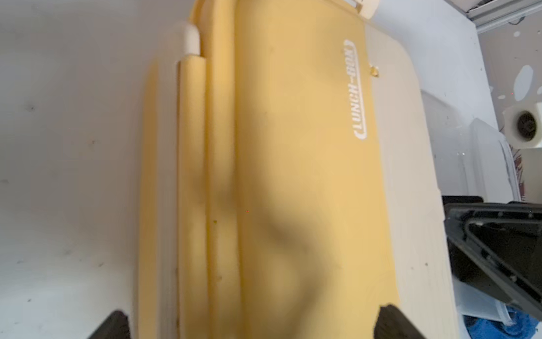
| distance from camera to the point at [67, 81] | 0.145 meters |
| which nearer the point at [188, 139] or the point at [11, 165] | The point at [188, 139] |
| the point at [287, 46] depth value | 0.119 meters |
| range to the point at [257, 242] | 0.101 meters |
| the point at [261, 253] depth estimate | 0.101 meters |
| depth reading for the point at [381, 261] | 0.135 meters |
